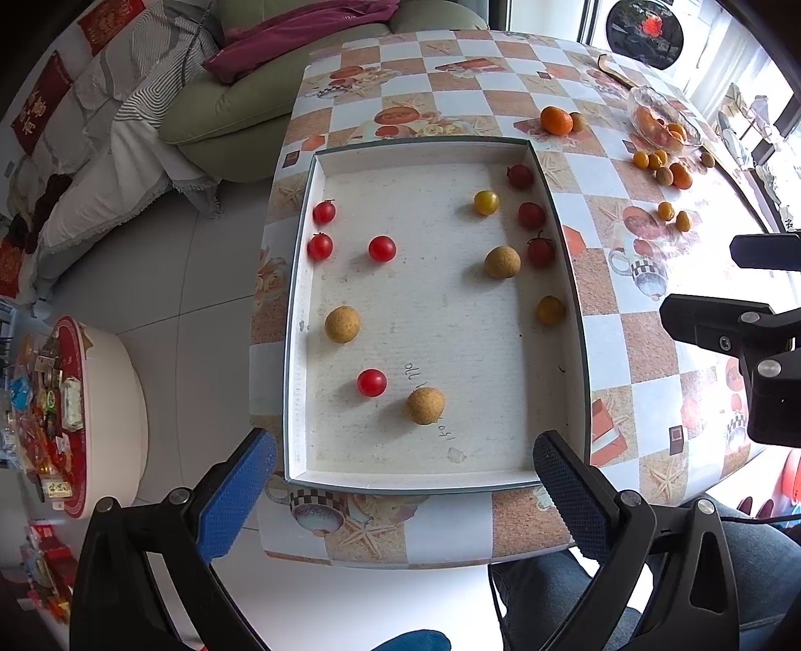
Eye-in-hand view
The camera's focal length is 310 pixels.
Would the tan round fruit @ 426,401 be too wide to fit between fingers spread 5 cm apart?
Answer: no
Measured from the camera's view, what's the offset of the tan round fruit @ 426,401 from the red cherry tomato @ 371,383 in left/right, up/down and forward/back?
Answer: 3.8 cm to the right, 1.0 cm down and 1.2 cm back
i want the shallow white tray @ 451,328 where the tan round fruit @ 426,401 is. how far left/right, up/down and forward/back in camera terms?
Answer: 2.1 cm to the left, 4.9 cm down and 3.1 cm back
